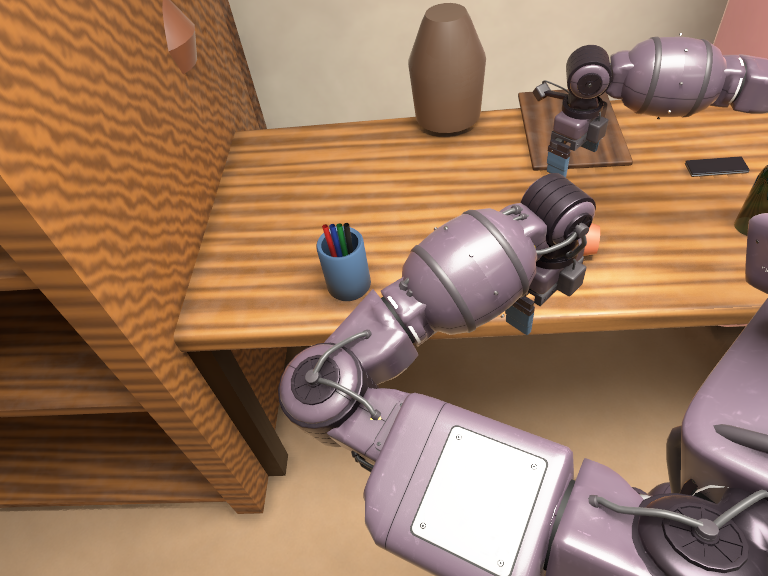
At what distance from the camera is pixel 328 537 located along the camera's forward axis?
166.1 cm

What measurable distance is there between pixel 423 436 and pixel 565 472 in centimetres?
13.0

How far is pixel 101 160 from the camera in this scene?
97.3cm

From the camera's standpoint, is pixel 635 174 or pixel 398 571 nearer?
pixel 635 174

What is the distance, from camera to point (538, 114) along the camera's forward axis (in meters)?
1.55

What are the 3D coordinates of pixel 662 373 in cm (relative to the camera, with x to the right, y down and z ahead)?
(92.4, 28.4, 188.9)

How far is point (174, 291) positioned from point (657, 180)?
113.9 cm

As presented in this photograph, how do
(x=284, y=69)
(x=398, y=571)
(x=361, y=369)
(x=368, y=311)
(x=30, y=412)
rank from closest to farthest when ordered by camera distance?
(x=361, y=369)
(x=368, y=311)
(x=30, y=412)
(x=398, y=571)
(x=284, y=69)

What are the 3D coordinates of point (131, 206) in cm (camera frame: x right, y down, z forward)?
(-47.1, -15.2, 106.3)

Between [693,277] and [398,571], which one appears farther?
[398,571]

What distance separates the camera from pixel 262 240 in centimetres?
136.2

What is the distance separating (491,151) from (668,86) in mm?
613

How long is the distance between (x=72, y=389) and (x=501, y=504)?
1148 mm

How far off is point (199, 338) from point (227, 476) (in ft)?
1.64

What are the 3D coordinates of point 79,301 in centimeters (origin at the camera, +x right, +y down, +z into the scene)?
(-50.3, 2.2, 94.1)

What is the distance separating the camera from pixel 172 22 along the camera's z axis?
4.123 ft

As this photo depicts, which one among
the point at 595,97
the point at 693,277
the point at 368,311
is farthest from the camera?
the point at 693,277

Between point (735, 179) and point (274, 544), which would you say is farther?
point (274, 544)

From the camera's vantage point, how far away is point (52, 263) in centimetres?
87.0

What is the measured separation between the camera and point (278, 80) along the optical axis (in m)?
2.43

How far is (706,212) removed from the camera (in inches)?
50.10

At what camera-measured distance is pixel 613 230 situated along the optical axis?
126.6 cm

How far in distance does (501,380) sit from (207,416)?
3.291 ft
